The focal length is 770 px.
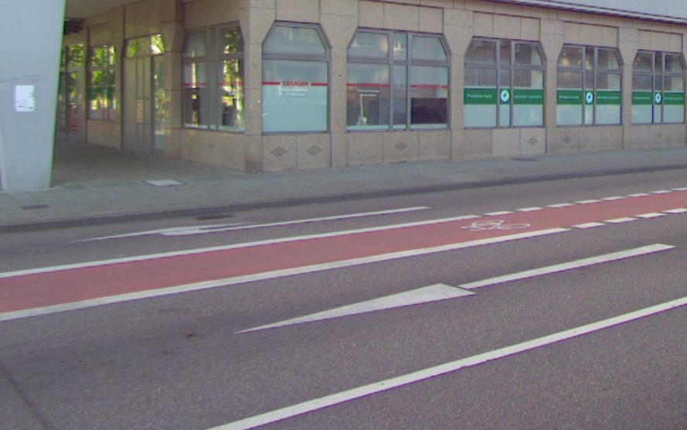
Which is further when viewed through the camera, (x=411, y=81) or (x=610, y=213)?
(x=411, y=81)

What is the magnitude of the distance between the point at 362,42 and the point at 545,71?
19.6ft

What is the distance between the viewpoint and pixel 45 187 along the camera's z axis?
14088 mm

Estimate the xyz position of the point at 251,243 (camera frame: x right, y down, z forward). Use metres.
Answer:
(-1.01, 0.29, 9.19)

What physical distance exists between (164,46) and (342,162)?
5.69m

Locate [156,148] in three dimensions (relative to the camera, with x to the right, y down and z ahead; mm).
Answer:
(-4683, -1678, 20721)

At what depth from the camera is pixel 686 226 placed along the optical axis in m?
9.16

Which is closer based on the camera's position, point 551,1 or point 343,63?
point 343,63

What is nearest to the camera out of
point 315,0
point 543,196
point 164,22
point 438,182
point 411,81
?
point 543,196

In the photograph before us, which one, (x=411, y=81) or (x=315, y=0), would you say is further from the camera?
(x=411, y=81)

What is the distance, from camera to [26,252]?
918cm

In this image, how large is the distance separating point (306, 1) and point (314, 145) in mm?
2959

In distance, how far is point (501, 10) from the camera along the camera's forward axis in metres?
19.3

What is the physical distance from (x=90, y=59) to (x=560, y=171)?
17.0 meters

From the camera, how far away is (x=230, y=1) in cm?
1661

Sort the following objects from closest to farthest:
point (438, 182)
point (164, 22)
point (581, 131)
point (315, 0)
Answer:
point (438, 182)
point (315, 0)
point (164, 22)
point (581, 131)

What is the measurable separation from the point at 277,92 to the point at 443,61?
4510 millimetres

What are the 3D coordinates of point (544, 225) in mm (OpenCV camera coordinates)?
(2571, 151, 9701)

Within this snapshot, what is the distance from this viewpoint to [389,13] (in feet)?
57.4

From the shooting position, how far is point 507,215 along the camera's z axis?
1068cm

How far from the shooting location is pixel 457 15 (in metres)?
18.4

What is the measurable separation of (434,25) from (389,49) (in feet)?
4.78

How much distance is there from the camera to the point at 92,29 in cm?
2558
